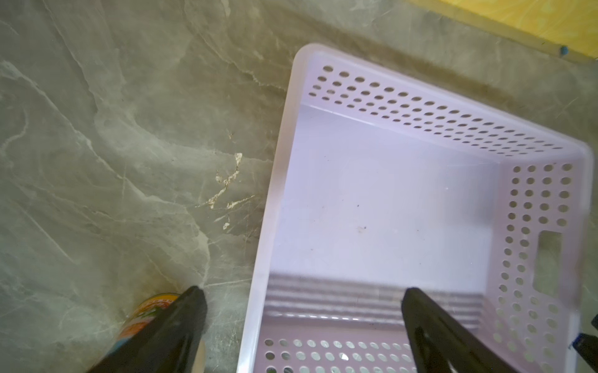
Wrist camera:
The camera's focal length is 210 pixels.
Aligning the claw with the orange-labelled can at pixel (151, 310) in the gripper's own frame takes 5.1 in to the left and 3.5 in down.
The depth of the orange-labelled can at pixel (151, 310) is 7.2 in.
